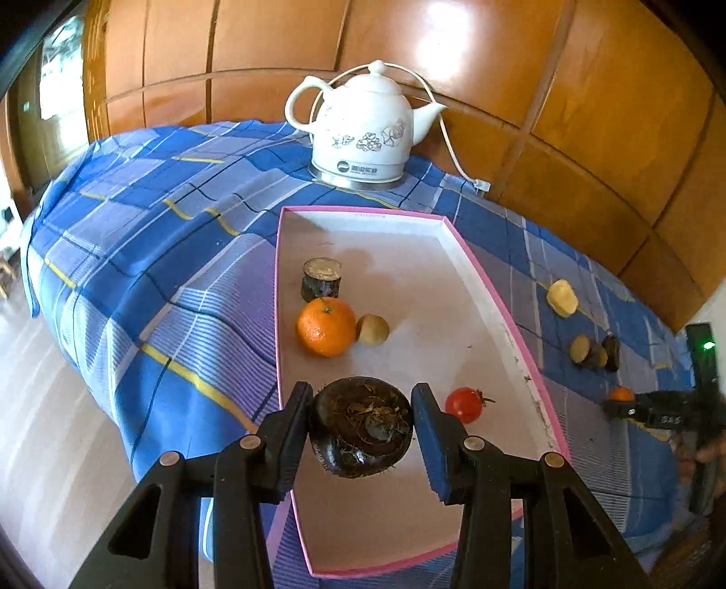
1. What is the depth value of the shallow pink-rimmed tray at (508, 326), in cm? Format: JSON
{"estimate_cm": 21.6}
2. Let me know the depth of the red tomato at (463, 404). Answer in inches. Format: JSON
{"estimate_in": 6.6}
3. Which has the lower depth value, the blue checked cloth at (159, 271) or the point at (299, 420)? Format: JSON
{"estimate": "point at (299, 420)"}
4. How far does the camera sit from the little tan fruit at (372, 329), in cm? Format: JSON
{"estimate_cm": 19.4}
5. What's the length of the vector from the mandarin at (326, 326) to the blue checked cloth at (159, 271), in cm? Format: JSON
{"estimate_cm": 16.4}
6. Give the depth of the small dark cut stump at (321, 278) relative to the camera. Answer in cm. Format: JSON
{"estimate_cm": 20.9}
